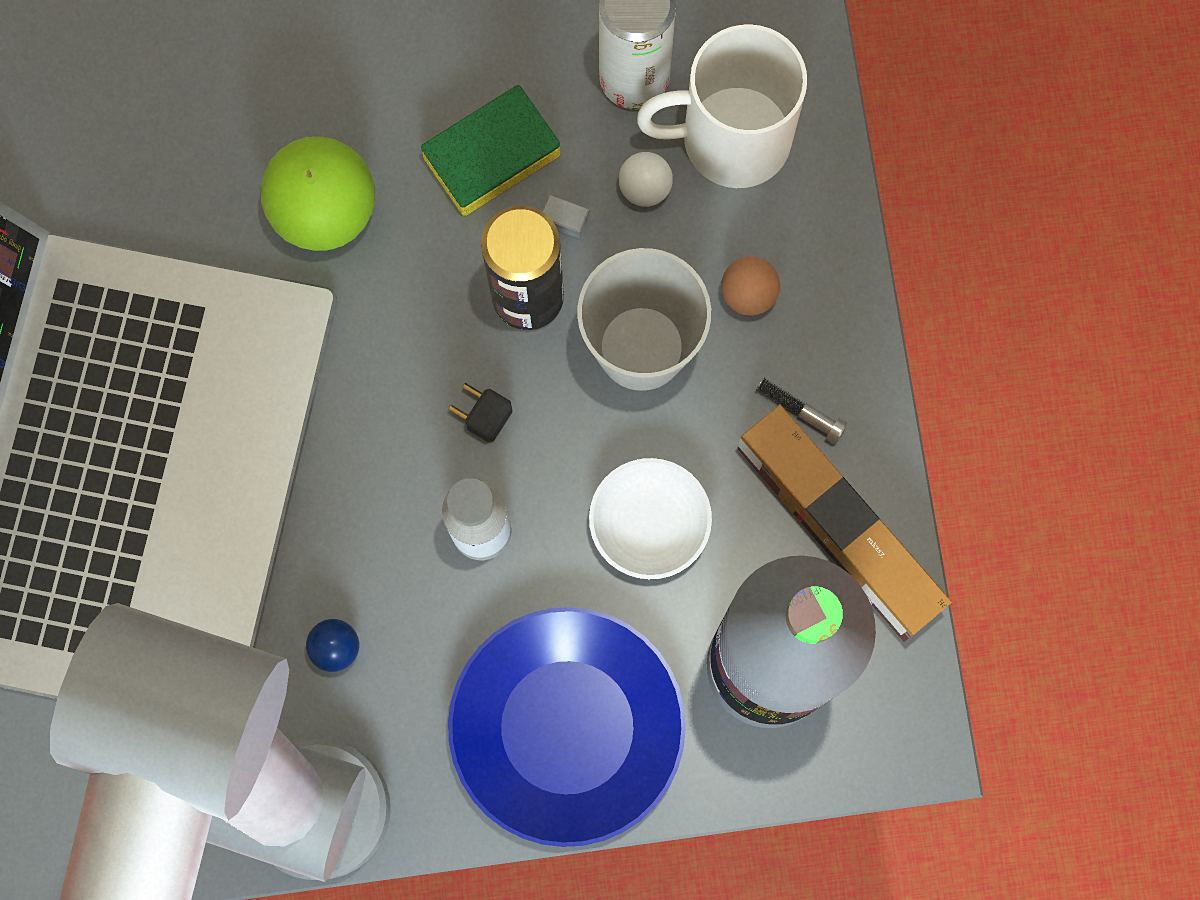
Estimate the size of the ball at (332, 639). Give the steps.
True size ≈ 3.6 cm
Endpoints: (332, 619), (332, 671)
Size in the image = 671 − 619 = 52 px
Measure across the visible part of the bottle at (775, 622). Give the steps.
True size ≈ 8.5 cm
Endpoints: (747, 579), (827, 701)
Size in the image = √((827 − 747)² + (701 − 579)²) = 146 px
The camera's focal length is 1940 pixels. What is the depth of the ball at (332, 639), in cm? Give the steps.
Distance = focal length × true size ÷ size in the image = 1940 × 3.6 ÷ 52 = 134.3 cm
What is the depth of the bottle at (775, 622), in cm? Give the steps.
Distance = focal length × true size ÷ size in the image = 1940 × 8.5 ÷ 146 = 112.9 cm
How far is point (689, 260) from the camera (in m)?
1.436
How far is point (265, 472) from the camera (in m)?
1.393
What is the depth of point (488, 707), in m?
1.361
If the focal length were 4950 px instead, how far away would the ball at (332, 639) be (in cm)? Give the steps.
Distance = focal length × true size ÷ size in the image = 4950 × 3.6 ÷ 52 = 342.7 cm
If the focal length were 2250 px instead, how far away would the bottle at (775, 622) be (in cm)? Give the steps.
Distance = focal length × true size ÷ size in the image = 2250 × 8.5 ÷ 146 = 131.0 cm
